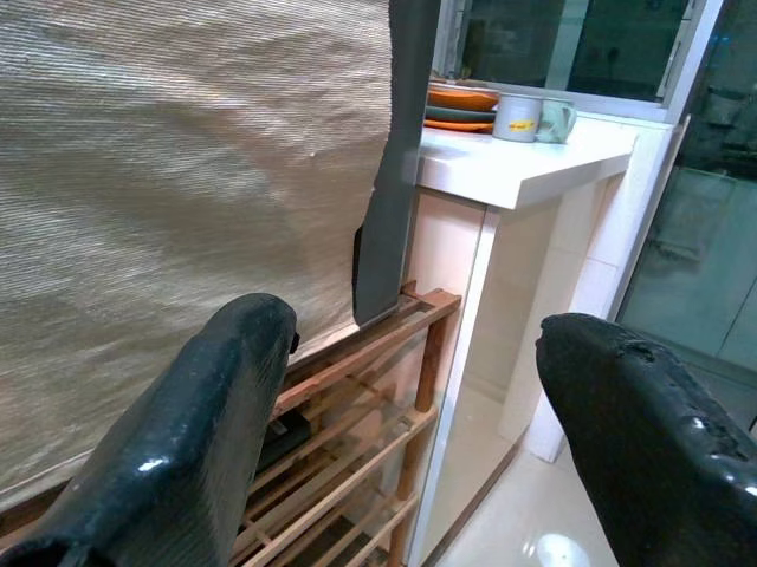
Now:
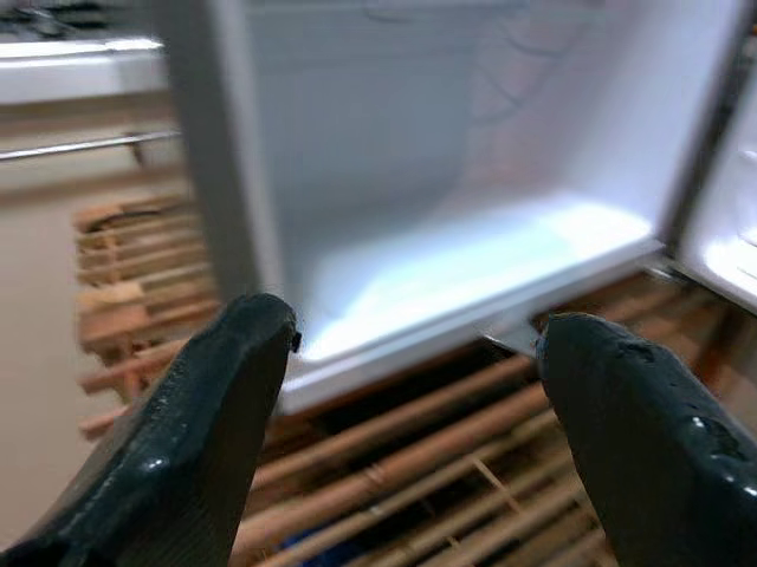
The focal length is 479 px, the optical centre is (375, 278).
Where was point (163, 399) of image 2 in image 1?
on the gripper
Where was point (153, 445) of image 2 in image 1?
on the gripper
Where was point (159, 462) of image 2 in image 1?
on the gripper
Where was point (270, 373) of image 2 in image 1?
on the gripper
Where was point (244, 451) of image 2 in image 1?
on the gripper
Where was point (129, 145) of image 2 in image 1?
out of view
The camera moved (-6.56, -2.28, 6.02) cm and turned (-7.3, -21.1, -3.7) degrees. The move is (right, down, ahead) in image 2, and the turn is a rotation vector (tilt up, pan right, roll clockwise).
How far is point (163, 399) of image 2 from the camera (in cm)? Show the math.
In image 1: it moves with the camera, so can't triangulate
Estimated depth ≈ 6.2 cm
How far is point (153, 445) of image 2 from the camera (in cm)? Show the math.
In image 1: it moves with the camera, so can't triangulate
Estimated depth ≈ 5.6 cm
